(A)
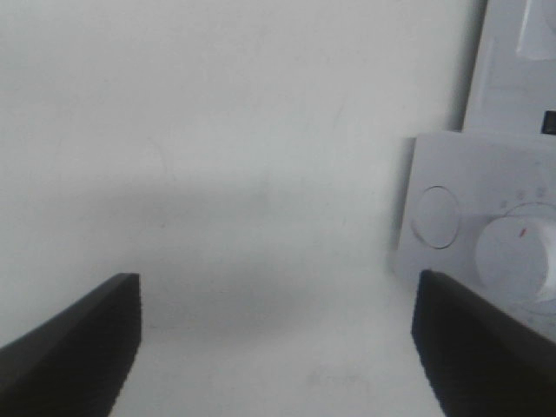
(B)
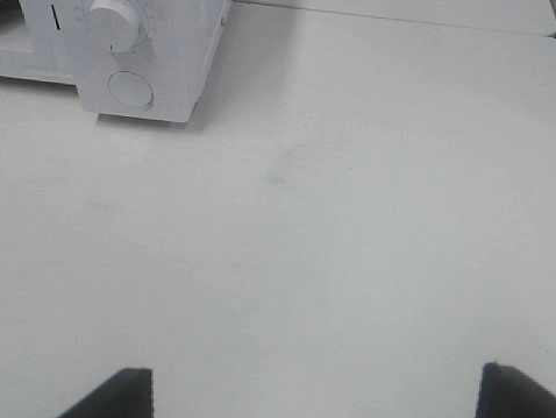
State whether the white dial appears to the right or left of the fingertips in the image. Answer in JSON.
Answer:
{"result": "left"}
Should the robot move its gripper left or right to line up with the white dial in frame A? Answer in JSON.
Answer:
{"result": "right"}
